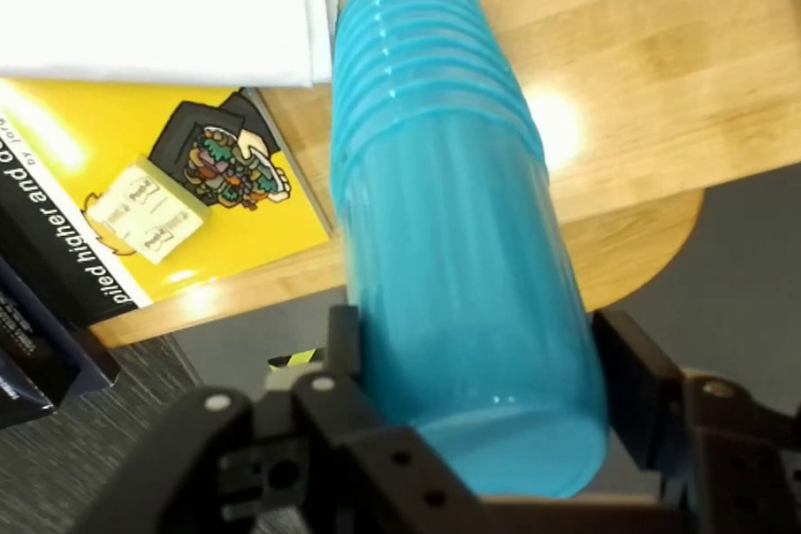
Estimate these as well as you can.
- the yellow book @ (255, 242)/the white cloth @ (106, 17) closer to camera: the white cloth
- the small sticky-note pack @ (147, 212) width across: 5.1 centimetres
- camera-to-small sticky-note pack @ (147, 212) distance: 38.0 centimetres
